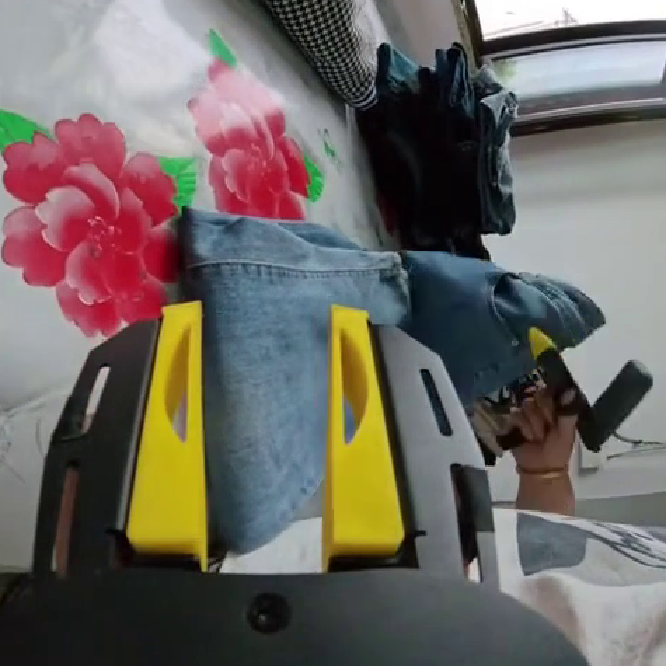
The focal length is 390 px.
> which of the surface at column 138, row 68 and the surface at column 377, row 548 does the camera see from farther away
The surface at column 138, row 68
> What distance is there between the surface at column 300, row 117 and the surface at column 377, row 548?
44.4 centimeters
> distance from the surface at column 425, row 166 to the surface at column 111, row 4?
62.9 centimeters
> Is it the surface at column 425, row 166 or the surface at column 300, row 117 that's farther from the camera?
The surface at column 425, row 166
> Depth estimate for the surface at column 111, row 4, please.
16.2 centimeters
